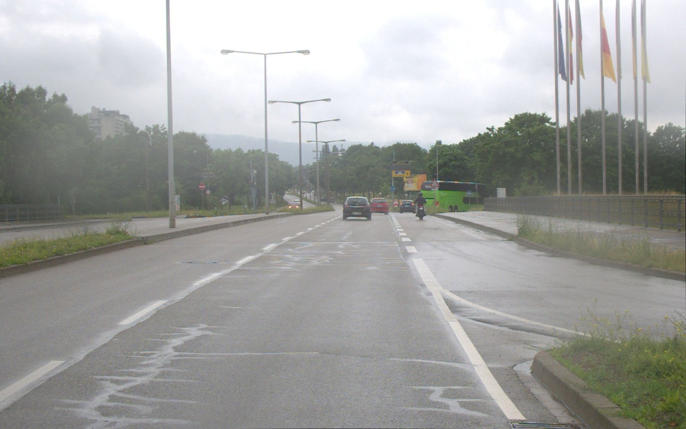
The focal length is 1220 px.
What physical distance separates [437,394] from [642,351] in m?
1.72

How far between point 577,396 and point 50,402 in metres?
3.69

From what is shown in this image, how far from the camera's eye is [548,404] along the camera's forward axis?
8.71 meters

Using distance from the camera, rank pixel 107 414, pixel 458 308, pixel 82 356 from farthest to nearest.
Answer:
pixel 458 308 > pixel 82 356 > pixel 107 414

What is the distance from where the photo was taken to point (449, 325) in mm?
13636

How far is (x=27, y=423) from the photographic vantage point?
778cm

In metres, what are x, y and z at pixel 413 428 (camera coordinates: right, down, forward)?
(0.47, 1.39, 7.84)

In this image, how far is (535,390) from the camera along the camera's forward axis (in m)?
9.37

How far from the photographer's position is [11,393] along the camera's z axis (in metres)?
8.89

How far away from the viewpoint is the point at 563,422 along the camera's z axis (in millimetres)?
8011

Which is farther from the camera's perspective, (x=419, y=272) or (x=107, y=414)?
(x=419, y=272)

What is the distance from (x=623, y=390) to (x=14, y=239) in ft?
63.2

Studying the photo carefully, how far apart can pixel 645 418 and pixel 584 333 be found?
225 inches

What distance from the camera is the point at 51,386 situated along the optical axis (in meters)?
9.15

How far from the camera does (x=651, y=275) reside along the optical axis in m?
24.9

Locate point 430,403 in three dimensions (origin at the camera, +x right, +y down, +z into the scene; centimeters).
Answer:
(63, 136, 868)

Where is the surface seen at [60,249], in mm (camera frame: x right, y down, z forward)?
(-5611, 785, 24514)

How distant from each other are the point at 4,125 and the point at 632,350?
242 feet

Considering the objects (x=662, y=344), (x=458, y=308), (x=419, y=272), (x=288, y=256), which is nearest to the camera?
(x=662, y=344)

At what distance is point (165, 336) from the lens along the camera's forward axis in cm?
1236

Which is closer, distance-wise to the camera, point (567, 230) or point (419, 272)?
point (419, 272)

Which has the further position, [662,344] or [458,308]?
[458,308]

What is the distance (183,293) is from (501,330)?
5755 millimetres
